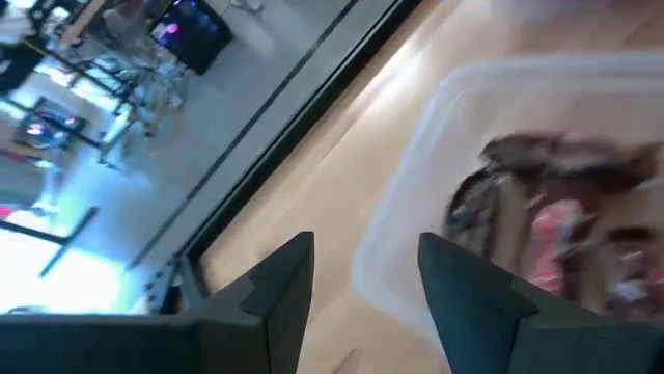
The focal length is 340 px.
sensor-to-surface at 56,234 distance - 11.7 feet
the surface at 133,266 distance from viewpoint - 8.2 feet
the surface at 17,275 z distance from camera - 10.8 feet
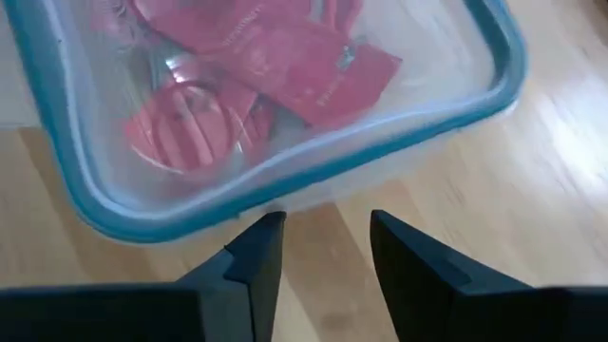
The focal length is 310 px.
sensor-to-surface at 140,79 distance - 0.5 feet
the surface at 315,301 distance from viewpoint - 0.5 feet
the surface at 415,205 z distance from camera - 0.6 feet
